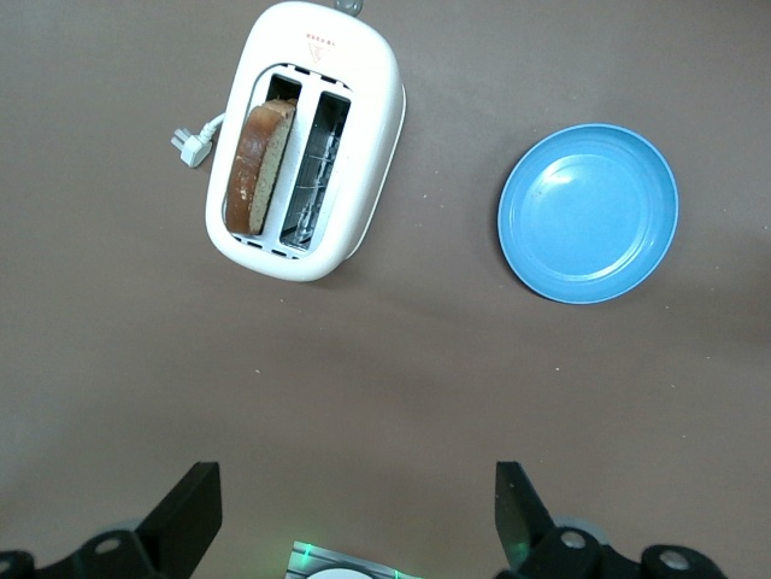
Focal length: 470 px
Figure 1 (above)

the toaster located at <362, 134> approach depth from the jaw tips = 226 millimeters
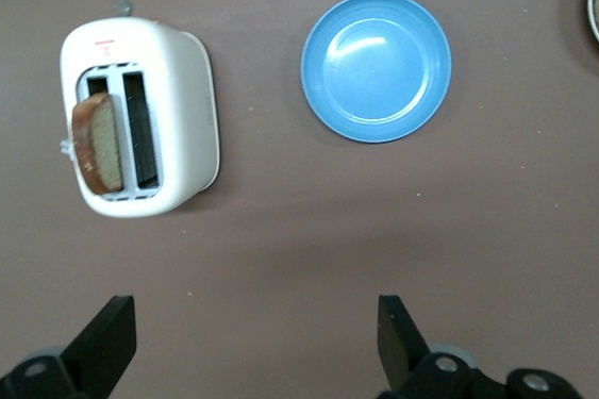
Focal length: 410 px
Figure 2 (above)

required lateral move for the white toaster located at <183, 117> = Left
